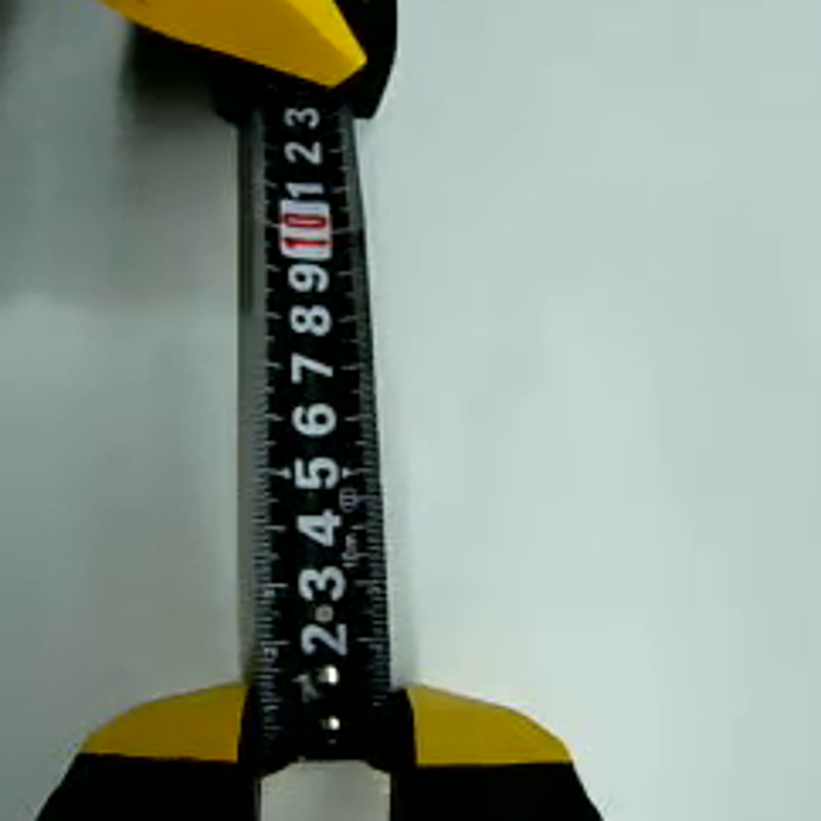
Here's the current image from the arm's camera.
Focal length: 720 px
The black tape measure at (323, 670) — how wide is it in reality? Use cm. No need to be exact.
2 cm.
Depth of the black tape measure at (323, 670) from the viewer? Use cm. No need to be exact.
11 cm.
